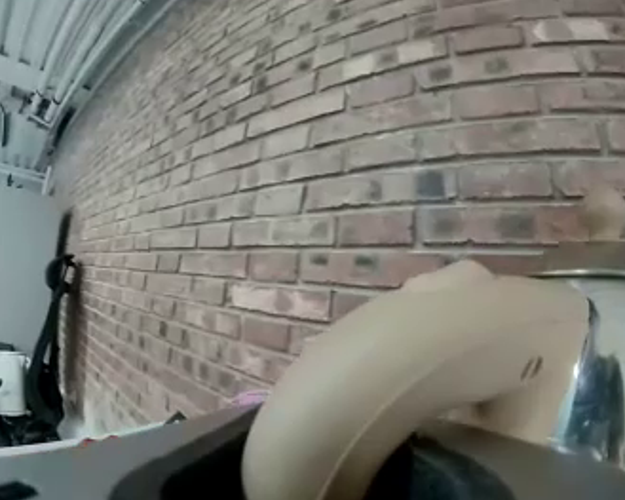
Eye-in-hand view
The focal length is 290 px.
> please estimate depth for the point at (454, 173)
I'd say 0.350 m.
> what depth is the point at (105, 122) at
Approximately 1.351 m.
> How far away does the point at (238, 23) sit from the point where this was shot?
I'd estimate 0.725 m.
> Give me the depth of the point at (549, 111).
0.290 m or so.
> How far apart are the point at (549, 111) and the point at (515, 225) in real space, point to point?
It's about 0.163 m.
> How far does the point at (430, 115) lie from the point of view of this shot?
I'd say 0.380 m.
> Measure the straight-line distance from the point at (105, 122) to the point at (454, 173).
1.791 m or so.
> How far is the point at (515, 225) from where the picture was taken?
Roughly 0.301 m.
